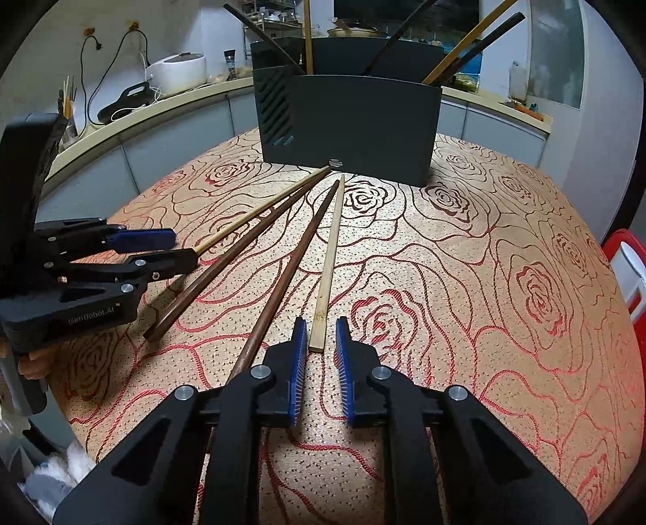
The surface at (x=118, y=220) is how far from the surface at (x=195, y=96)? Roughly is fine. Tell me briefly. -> That's roughly 60 centimeters.
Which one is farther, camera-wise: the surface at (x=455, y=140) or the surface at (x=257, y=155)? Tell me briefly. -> The surface at (x=455, y=140) is further away.
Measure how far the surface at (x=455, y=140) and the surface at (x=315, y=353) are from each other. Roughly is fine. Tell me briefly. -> About 49 centimeters apart.
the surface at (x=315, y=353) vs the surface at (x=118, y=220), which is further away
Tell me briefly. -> The surface at (x=118, y=220) is more distant.
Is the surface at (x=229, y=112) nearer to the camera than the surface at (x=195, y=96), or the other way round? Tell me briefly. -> The closer one is the surface at (x=195, y=96).
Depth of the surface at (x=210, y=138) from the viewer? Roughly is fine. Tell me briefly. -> It's about 72 centimeters away.
